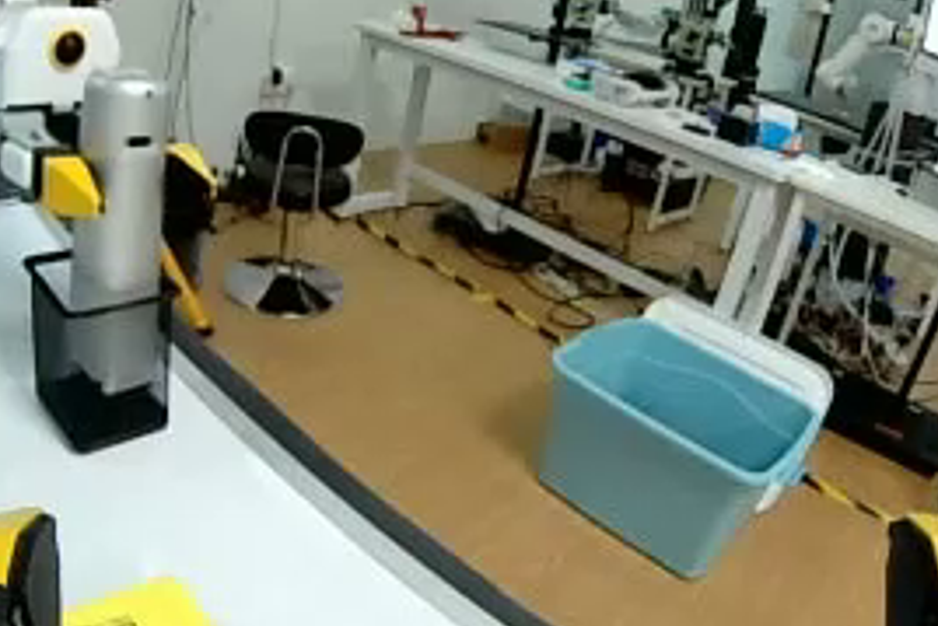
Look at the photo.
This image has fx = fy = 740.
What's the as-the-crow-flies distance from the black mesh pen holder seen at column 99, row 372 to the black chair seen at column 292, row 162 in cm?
155.1 cm
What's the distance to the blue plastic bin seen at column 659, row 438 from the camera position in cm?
132.4 cm
